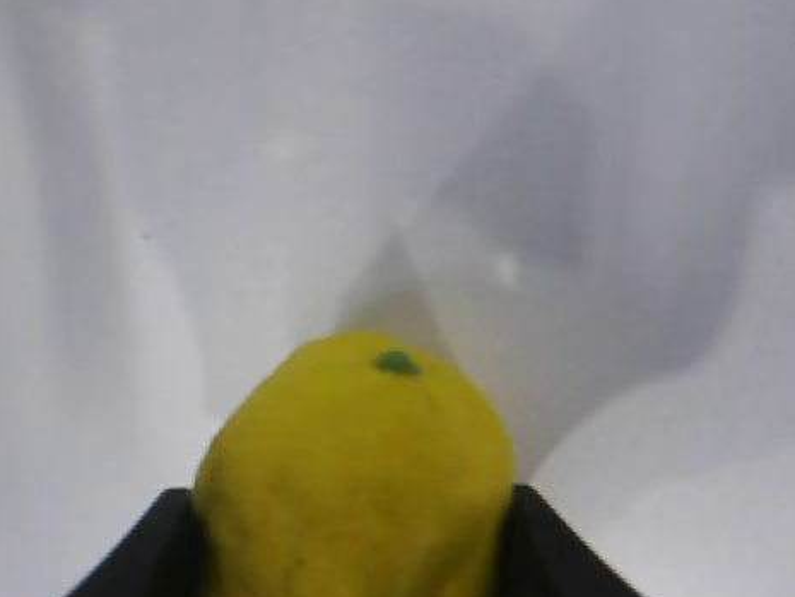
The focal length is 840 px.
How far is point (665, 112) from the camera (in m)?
0.114
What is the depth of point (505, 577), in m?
0.107
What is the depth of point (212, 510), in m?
0.108
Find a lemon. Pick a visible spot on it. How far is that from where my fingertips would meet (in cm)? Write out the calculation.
Where the fingertips would meet: at (343, 545), depth ~ 12.1 cm
Lemon: at (354, 495), depth ~ 10.0 cm
Forward = object depth - fingertip depth = 10.0 - 12.1 = -2.1 cm
Right of the fingertips ~ 0.1 cm
Down from the fingertips ~ -1.0 cm
Straight-line distance = sqrt(forward**2 + right**2 + down**2) = sqrt((-2.1)**2 + 0.1**2 + (-1.0)**2) = 2.3 cm
